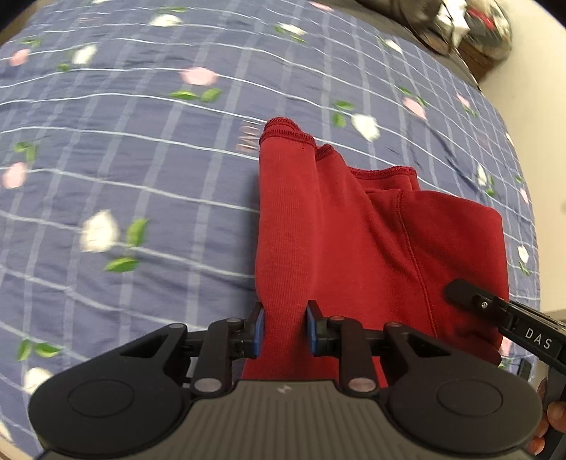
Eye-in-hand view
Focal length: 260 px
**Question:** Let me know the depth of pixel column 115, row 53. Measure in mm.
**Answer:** Depth: 282 mm.

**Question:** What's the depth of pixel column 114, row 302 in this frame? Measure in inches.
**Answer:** Estimated at 8.7 in.

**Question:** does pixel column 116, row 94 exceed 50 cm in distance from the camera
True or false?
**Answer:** false

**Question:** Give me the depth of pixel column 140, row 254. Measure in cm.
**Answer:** Roughly 23.9 cm.

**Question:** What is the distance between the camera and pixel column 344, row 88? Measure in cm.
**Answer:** Close to 36.9 cm.

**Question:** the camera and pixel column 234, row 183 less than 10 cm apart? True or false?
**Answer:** false

